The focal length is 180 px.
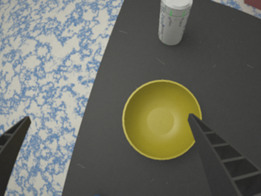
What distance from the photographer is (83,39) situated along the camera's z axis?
1.318m

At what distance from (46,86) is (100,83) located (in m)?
1.069

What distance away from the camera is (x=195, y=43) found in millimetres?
378

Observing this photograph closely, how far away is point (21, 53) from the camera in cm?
136.6

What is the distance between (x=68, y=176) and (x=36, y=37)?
1.430 metres

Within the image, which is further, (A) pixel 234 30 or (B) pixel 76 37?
(B) pixel 76 37

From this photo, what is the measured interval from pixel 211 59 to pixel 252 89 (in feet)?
0.395

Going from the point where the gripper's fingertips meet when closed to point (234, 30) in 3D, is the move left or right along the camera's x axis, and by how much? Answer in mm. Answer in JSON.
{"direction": "right", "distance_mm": 275}

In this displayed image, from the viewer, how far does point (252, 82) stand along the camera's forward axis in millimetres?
348

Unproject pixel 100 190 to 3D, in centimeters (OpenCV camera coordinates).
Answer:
(-6.2, 19.3, 33.6)

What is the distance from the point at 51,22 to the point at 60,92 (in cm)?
67.2

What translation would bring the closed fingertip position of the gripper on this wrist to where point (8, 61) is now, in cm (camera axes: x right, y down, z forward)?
(-110.5, -35.5, 125.5)

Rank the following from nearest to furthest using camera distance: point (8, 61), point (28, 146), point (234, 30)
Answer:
point (234, 30), point (28, 146), point (8, 61)

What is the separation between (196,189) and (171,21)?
0.328 meters

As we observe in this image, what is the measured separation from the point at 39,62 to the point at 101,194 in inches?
51.06

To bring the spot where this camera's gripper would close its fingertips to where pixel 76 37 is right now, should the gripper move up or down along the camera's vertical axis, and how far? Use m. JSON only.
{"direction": "up", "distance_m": 0.494}

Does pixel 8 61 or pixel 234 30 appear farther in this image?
pixel 8 61

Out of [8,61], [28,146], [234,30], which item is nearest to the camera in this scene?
[234,30]

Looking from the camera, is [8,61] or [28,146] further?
[8,61]

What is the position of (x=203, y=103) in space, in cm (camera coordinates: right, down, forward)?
(15.2, 1.2, 35.1)

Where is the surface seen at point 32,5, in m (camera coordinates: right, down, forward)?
(-0.992, -0.954, 1.475)

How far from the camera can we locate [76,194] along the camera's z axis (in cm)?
33.8

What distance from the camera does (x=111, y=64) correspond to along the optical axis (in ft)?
1.265

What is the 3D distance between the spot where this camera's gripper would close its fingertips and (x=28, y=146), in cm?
137.8

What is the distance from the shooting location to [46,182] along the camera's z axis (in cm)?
113.2

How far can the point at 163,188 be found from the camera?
0.326 meters

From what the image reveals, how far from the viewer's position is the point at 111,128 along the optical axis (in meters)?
0.359
